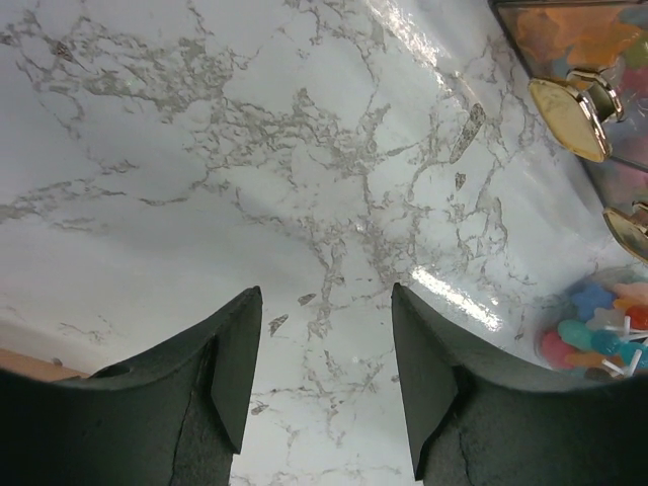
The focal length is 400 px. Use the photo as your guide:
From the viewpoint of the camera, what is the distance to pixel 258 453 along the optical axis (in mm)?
246

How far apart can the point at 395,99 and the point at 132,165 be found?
10.4 cm

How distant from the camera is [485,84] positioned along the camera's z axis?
6.48 inches

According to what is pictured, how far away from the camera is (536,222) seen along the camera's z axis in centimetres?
21.0

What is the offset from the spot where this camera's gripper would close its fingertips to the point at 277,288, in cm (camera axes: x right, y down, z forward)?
(-2.3, 0.2, 4.0)

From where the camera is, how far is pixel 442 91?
0.530ft

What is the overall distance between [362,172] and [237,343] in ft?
0.307

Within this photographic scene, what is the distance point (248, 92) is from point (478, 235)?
13.2 cm

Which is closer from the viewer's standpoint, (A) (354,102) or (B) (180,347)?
(B) (180,347)

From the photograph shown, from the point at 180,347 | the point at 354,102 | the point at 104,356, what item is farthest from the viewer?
the point at 104,356

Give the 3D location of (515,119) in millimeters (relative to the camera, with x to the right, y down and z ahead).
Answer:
(83, -56, 176)

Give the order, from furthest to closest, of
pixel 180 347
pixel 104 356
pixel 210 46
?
pixel 104 356, pixel 210 46, pixel 180 347

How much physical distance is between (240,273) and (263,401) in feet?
0.289

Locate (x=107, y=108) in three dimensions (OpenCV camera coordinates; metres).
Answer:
(-0.076, -0.047, 0.135)

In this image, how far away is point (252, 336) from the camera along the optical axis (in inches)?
5.13

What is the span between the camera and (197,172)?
153 millimetres

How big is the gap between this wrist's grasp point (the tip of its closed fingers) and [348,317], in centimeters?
6.4

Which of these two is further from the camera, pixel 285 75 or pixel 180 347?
pixel 285 75

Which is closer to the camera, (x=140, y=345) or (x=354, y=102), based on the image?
(x=354, y=102)

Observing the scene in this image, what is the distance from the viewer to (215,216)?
0.536ft

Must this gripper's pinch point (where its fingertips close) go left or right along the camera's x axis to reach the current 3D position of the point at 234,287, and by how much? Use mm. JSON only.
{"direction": "left", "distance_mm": 42}

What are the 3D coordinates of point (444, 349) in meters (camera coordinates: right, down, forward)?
(0.025, 0.023, 0.086)

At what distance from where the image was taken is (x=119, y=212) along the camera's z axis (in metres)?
0.153

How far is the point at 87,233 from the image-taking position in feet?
0.504

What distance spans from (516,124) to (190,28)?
13.9cm

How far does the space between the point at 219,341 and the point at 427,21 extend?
13.4 cm

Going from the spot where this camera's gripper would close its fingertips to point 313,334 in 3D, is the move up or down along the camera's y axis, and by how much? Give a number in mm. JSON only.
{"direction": "down", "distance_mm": 29}
